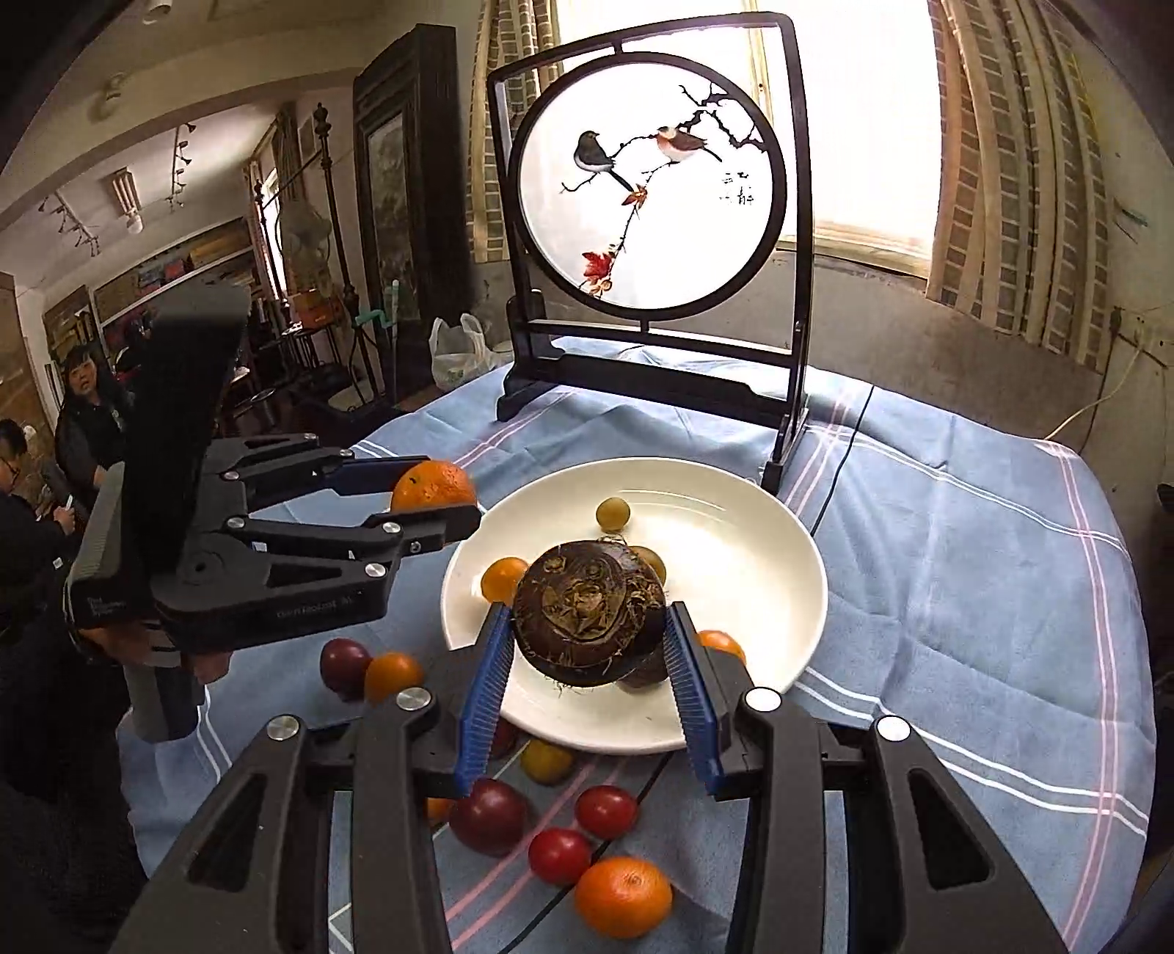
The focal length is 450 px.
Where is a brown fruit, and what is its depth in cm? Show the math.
Pixel: (588, 613)
Edge pixels: (512, 612), (665, 612)
Size in pixels = 665 − 512 = 153 px
Physical size ≈ 4.1 cm
Depth = focal length × physical size ÷ size in pixels = 450 × 4.1 ÷ 153 = 12.1 cm
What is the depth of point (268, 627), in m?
0.106
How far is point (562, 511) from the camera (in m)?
0.375
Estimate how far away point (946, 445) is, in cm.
41.6
